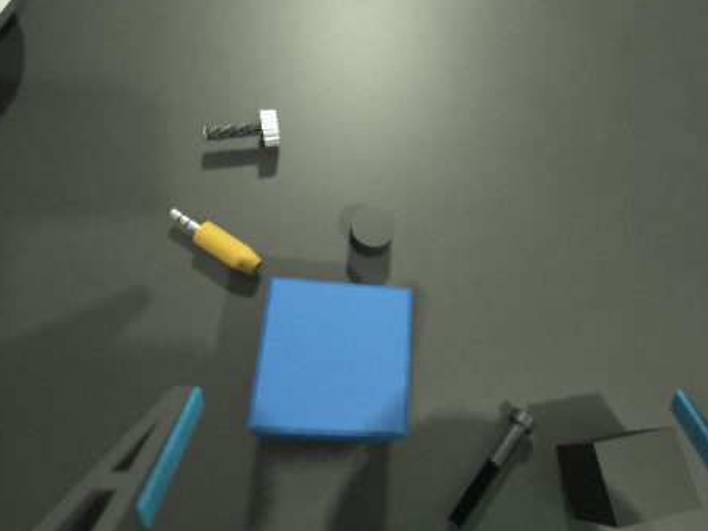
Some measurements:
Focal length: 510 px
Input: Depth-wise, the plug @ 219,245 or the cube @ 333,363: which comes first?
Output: cube
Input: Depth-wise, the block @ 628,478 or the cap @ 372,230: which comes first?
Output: block
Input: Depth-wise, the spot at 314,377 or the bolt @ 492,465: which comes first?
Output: spot at 314,377
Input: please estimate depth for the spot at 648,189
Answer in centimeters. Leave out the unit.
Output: 22.2
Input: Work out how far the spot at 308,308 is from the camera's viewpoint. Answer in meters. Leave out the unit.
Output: 0.149
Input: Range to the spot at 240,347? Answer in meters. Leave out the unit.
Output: 0.186
